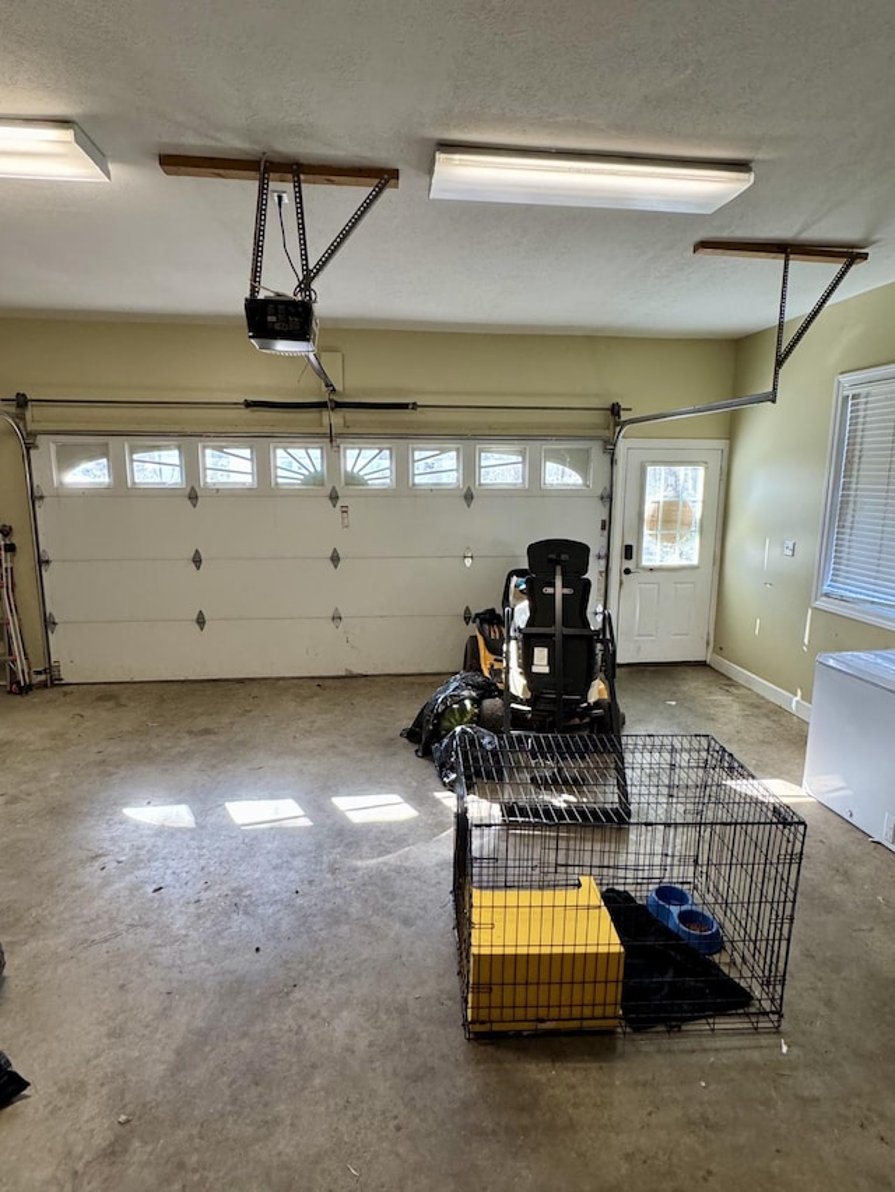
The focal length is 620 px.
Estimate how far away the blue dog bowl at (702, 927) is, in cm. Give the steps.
Edges: (675, 910), (720, 952)
Physical span ≈ 21.6 cm
Span in pixels = sqrt((720 - 675)^2 + (952 - 910)^2) = 62 px
Depth = focal length * physical span / span in pixels = 620 * 21.6 / 62 = 216.0 cm
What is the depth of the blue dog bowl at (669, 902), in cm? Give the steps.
Edges: (683, 889), (657, 920)
Physical span ≈ 15.1 cm
Span in pixels = sqrt((683 - 657)^2 + (920 - 889)^2) = 40 px
Depth = focal length * physical span / span in pixels = 620 * 15.1 / 40 = 234.1 cm
